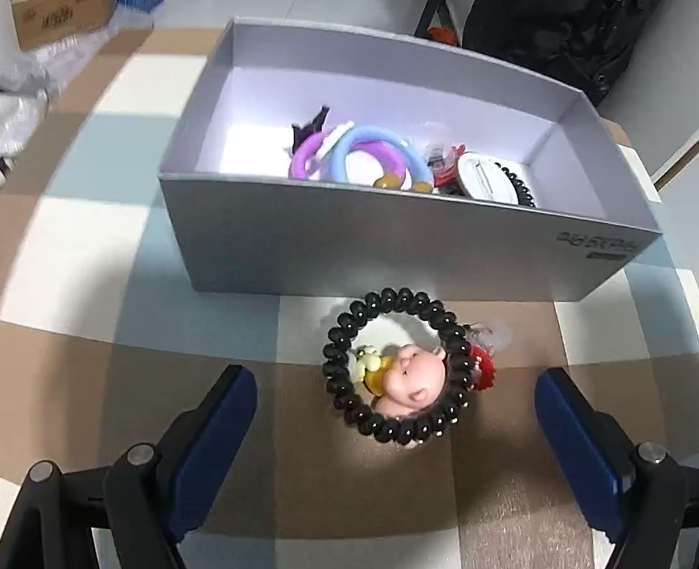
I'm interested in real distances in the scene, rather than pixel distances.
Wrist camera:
The Euclidean distance from pixel (348, 317) to pixel (164, 312) measures 7 cm.
The depth gap between pixel (577, 469) and the farther pixel (348, 317) is 6 cm.
The 3D distance between pixel (436, 220) and pixel (640, 407) comes to 15 cm.
